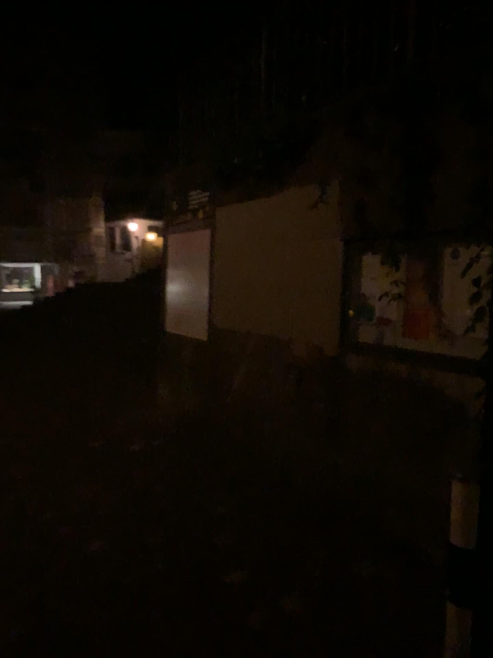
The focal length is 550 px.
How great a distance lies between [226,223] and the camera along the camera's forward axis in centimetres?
436

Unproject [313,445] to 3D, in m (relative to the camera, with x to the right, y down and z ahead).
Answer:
(0.41, 0.75, 3.37)

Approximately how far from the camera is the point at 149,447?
14.4 ft

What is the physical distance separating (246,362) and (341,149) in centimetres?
174

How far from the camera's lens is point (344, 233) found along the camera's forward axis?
3.10 m

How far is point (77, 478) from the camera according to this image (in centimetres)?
381

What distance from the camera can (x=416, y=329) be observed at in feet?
8.87

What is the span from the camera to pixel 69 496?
139 inches

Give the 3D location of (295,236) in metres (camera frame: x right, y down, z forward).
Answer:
(0.32, -0.54, 3.52)

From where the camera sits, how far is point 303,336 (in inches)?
136

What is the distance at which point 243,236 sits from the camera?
409 cm

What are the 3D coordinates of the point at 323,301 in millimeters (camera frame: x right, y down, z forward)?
(463, -125, 3285)

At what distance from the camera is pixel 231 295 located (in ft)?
14.0

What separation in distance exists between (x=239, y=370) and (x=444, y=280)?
6.43 feet
